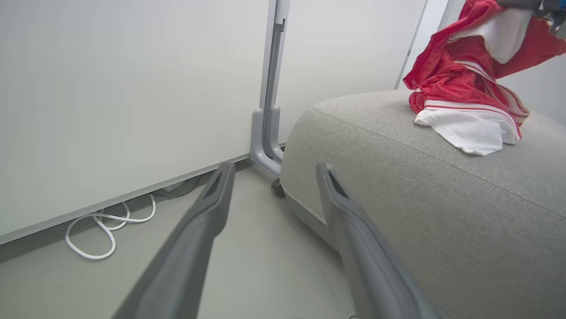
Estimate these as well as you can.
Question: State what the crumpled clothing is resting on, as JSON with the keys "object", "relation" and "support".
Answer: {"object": "crumpled clothing", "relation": "on", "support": "upholstered seat"}

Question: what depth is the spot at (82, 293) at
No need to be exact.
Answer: 39 cm

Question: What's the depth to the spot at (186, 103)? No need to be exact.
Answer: 53 cm

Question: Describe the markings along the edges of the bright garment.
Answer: The garment has white stripes running along its red edges.

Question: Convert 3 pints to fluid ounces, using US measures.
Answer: 48 US fluid ounces

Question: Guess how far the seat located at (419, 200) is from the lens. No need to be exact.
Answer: 31 cm

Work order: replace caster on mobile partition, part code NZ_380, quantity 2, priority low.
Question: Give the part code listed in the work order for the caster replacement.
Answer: The part code listed is NZ_380.

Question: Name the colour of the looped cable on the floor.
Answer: White

